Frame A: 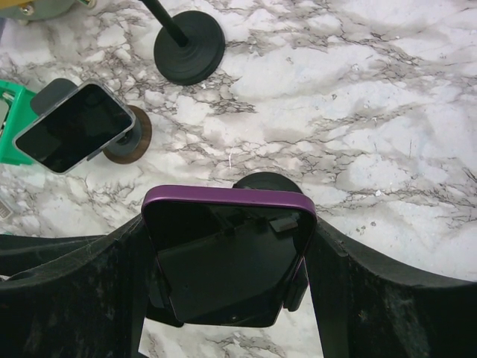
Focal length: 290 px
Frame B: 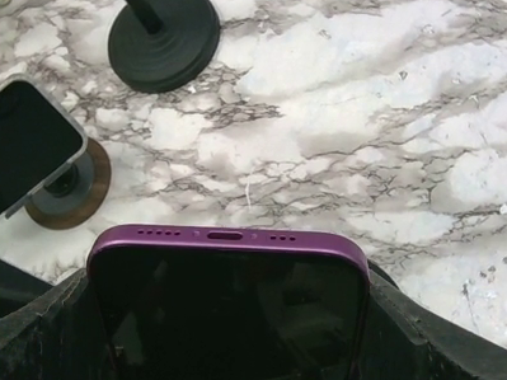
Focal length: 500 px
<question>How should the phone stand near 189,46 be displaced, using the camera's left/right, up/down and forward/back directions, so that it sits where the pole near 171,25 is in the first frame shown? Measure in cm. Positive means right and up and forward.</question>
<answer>(-1.7, +1.1, -3.7)</answer>
